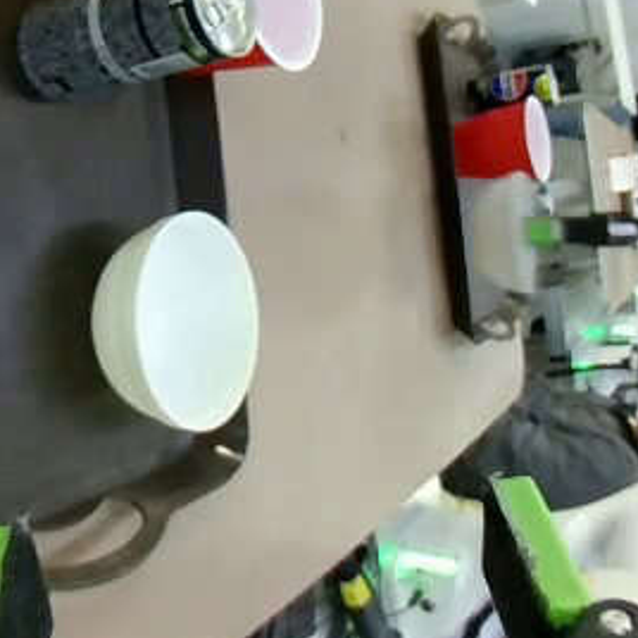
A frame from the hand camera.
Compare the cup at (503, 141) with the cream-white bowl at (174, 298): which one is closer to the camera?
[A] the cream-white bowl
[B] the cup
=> A
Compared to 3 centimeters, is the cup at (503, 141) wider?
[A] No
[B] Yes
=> B
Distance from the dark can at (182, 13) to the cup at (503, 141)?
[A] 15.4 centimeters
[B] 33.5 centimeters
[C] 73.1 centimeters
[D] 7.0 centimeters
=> C
